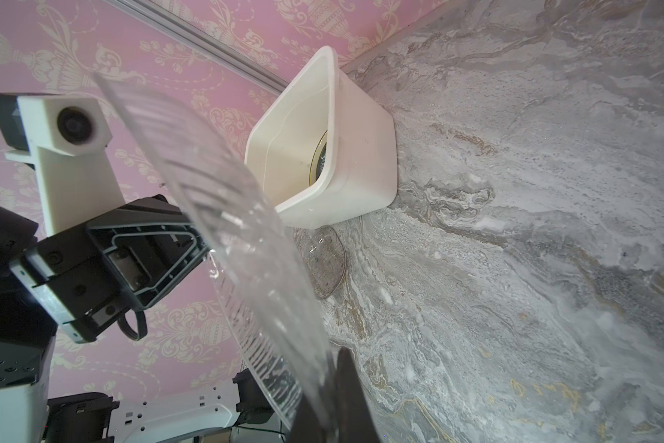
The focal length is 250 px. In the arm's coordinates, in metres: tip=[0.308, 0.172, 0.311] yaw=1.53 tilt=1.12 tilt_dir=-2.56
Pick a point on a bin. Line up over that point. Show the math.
Bin: pixel (360, 128)
Spot straight below the gripper: (539, 332)
Gap right in the image ≈ -0.137 m
Gap up in the image ≈ 0.279 m
Image right, in the arm's axes = (cos(yaw), sin(yaw)) = (cos(1.53), sin(1.53)) = (0.041, 0.999)
Image up, in the arm's axes = (-sin(yaw), cos(yaw)) = (-0.999, 0.041)
Move = gap right * image right + gap up * image up = -0.137 * (0.041, 0.999) + 0.279 * (-0.999, 0.041) = (-0.284, -0.125) m
New position = tip + move = (0.308, 0.172) + (-0.284, -0.125) = (0.024, 0.047) m
Distance to move = sqrt((-0.284)^2 + (-0.125)^2) = 0.310 m
Lined up before the move (within 0.02 m)? 0.310 >= 0.02, so no
